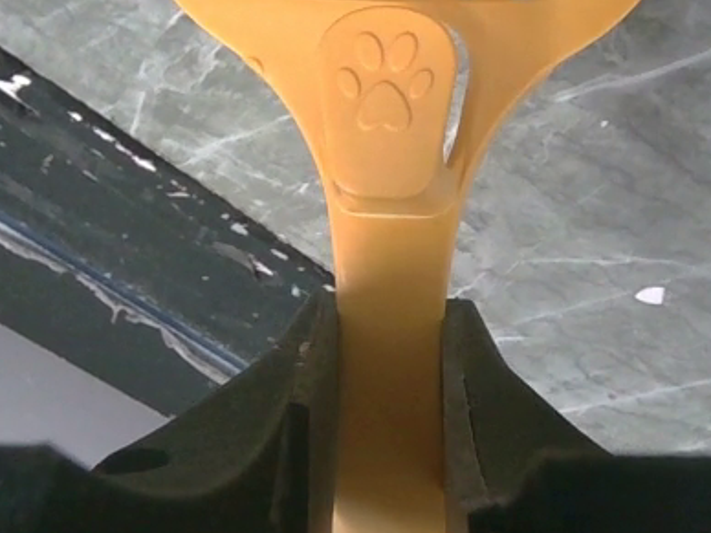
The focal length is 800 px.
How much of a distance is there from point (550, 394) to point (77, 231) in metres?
0.184

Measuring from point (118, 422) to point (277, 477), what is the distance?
1.032ft

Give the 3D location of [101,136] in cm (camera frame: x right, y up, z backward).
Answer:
(-8.1, 4.2, -26.1)

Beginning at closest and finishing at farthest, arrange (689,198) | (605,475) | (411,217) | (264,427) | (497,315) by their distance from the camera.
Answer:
(605,475), (264,427), (411,217), (689,198), (497,315)

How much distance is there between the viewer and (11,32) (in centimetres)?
24.3

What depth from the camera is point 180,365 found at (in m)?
0.328

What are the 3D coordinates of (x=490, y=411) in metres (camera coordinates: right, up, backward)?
(0.015, -0.016, -0.089)

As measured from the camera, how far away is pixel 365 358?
0.123 meters

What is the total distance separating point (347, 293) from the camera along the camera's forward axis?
0.390 ft

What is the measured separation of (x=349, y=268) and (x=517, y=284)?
16.1cm

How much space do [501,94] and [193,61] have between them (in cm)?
14.6

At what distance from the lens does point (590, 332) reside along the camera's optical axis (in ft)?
0.901

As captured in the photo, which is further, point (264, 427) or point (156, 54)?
point (156, 54)

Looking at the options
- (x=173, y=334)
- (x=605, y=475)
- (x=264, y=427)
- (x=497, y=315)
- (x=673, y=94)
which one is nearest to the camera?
(x=605, y=475)

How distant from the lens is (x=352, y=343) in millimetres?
123

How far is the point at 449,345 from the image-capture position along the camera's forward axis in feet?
0.372

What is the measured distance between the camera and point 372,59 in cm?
10.2

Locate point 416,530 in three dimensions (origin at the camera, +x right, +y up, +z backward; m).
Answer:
(0.010, -0.041, -0.127)

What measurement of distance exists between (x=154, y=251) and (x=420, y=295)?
19.3 cm

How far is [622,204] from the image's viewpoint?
235 mm

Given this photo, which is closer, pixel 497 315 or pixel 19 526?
pixel 19 526

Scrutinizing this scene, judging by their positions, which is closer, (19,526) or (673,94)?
(19,526)
